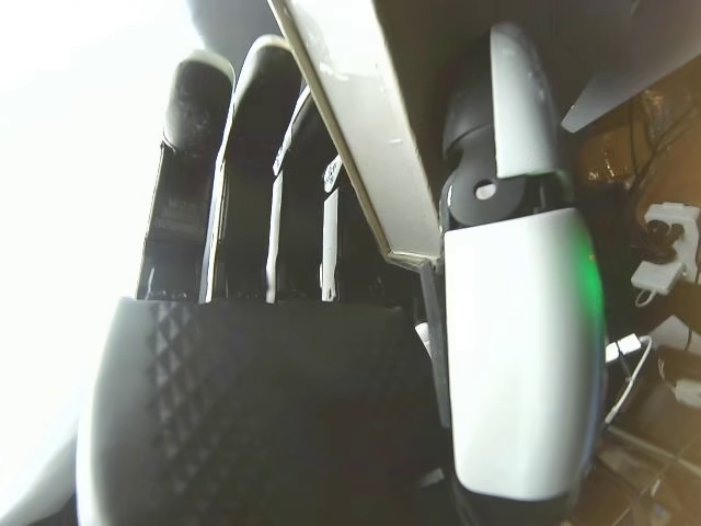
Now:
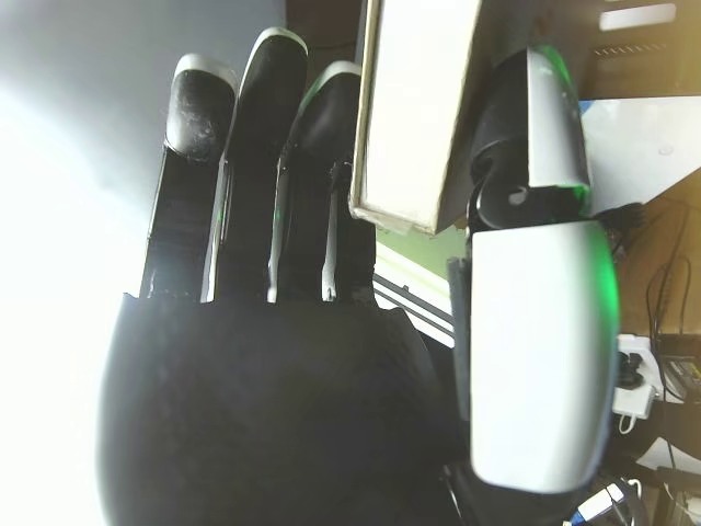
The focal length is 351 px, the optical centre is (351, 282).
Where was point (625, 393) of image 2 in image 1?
[653, 269]
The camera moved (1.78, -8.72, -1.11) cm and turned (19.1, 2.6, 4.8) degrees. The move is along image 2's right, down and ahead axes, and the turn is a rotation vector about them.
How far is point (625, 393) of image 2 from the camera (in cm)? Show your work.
Match in image 1: (653, 269)
Lens distortion: too large to triangulate
Depth by eye: about 75.0 cm
